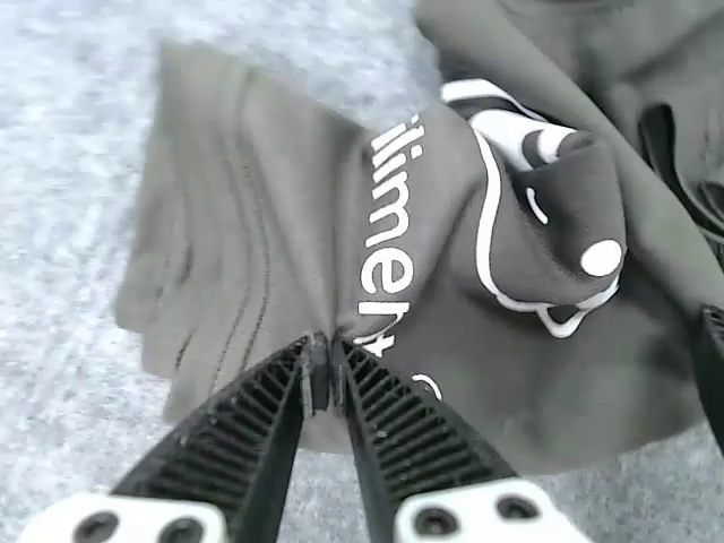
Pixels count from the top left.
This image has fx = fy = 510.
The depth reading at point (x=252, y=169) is fifteen centimetres.
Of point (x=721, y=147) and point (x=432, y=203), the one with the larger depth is point (x=721, y=147).
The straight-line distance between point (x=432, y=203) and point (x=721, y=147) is ten centimetres.
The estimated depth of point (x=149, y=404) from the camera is seventeen centimetres.
